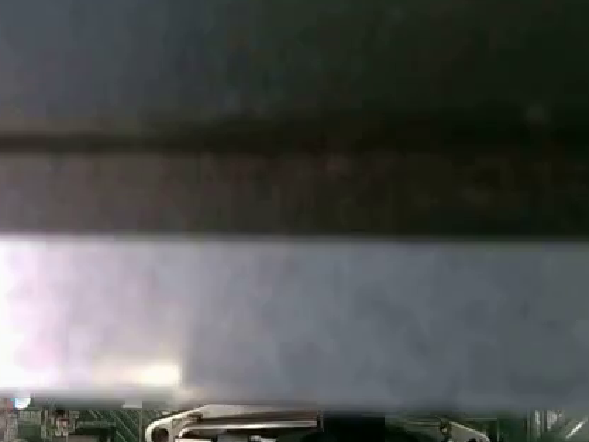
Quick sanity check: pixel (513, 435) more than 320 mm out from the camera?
no

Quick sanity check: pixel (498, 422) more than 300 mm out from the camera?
no

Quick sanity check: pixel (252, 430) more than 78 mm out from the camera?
yes

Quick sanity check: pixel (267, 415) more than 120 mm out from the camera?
yes

